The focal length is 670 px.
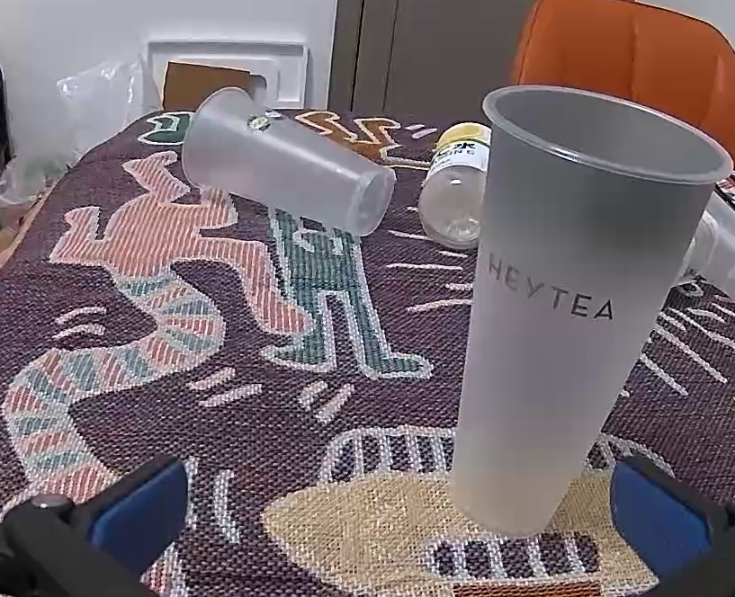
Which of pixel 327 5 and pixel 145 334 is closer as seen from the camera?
pixel 145 334

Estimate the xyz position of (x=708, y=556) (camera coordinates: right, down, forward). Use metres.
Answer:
(0.045, 0.035, 0.076)

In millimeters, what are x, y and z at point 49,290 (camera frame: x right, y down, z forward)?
(-203, -5, 392)

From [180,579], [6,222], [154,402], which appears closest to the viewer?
[180,579]

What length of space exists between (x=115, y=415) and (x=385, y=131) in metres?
0.448

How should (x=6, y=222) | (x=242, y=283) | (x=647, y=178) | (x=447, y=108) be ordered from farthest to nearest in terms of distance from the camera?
(x=447, y=108), (x=6, y=222), (x=242, y=283), (x=647, y=178)

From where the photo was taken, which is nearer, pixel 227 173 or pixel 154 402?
pixel 154 402

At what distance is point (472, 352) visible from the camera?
0.809 ft

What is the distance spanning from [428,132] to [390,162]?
10.4 cm

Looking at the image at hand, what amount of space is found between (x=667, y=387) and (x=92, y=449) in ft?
1.067

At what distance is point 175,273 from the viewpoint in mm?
423

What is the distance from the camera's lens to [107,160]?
562mm

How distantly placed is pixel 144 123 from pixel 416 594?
555mm

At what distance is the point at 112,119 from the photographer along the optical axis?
1.618 metres

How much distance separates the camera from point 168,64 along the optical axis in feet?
5.618

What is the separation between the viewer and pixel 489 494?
0.271 metres

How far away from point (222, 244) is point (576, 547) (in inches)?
11.82

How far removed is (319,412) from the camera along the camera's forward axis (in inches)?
13.31

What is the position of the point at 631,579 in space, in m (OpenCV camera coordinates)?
(0.117, 0.126, 0.265)

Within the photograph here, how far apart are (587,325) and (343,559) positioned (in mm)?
141

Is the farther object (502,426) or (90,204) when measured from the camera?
(90,204)

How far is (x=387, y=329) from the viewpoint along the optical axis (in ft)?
1.313

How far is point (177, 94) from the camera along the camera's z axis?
5.746ft
